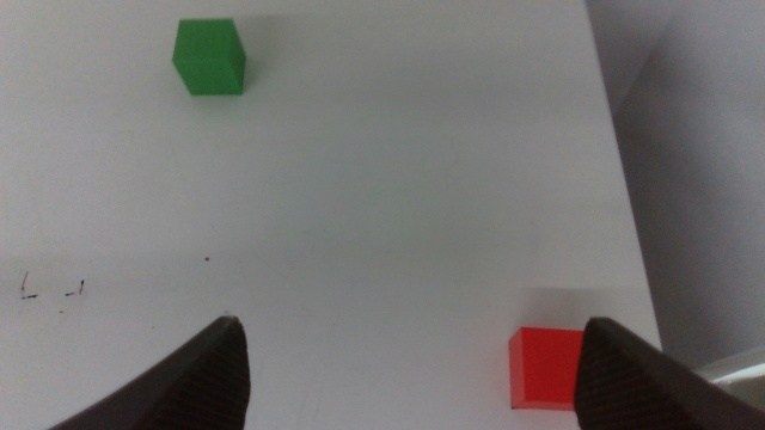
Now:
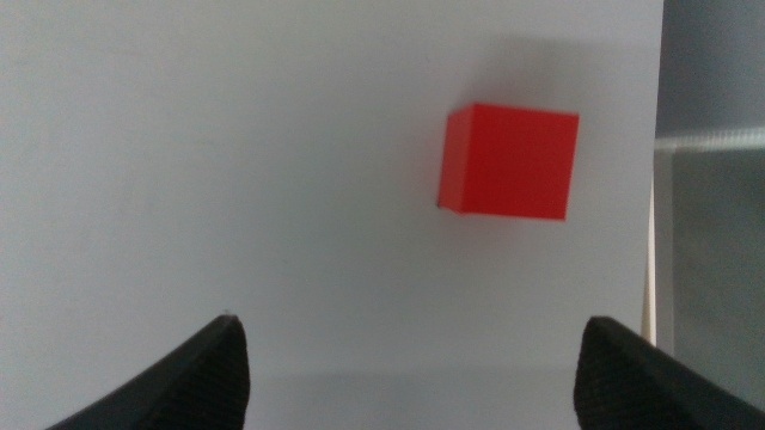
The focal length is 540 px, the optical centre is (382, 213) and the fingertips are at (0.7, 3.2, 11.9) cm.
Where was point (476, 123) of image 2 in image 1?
[525, 339]
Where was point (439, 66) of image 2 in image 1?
[497, 309]
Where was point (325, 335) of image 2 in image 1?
out of view
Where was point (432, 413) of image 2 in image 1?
out of view
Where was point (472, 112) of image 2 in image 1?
[521, 333]
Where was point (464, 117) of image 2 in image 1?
[517, 338]
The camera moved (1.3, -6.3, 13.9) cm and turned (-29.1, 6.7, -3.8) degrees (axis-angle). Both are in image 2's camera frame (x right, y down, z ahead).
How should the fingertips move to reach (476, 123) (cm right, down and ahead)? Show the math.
Match in image 1: (525, 339)
Lens distortion: small
Without the rotation = (525, 339) rotated by (29.1, -6.7, 3.8) degrees = (460, 66)
Parallax in y = 66 - 123 = -57 px
Pixels from centre = 66 - 213 = -147 px
Depth = (focal length * move down - pixels from centre * move ahead) / parallax = (540 * (-6.3) - (-147) * 13.9) / (-57) = (-3402 - (-2043.3)) / (-57) = -1358.7 / (-57) = 23.8 cm
Right of the camera = (x - centre x) * depth / focal length = (476 - 382) * 23.8 / 540 = 4.1 cm
Down from the camera = (y - centre y) * depth / focal length = (123 - 213) * 23.8 / 540 = -4.0 cm
From the fingertips = (right, down, depth) - fingertips = (4.1, -4.0, 23.8) - (0.7, 3.2, 11.9) = (3.4, -7.2, 11.9) cm
Would the fingertips close on that exact spot? no
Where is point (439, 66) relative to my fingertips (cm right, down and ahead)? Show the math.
Match in image 1: (497, 309)
Lens distortion: small
Without the rotation = (497, 309) rotated by (29.1, -6.7, 3.8) degrees = (437, 33)
Parallax in y = 33 - 66 = -33 px
Pixels from centre = 33 - 213 = -180 px
Depth = (focal length * move down - pixels from centre * move ahead) / parallax = (540 * (-6.3) - (-180) * 13.9) / (-33) = (-3402 - (-2502)) / (-33) = -900 / (-33) = 27.3 cm
Right of the camera = (x - centre x) * depth / focal length = (439 - 382) * 27.3 / 540 = 2.9 cm
Down from the camera = (y - centre y) * depth / focal length = (66 - 213) * 27.3 / 540 = -7.4 cm
From the fingertips = (right, down, depth) - fingertips = (2.9, -7.4, 27.3) - (0.7, 3.2, 11.9) = (2.2, -10.6, 15.4) cm
Would the fingertips close on that exact spot? no
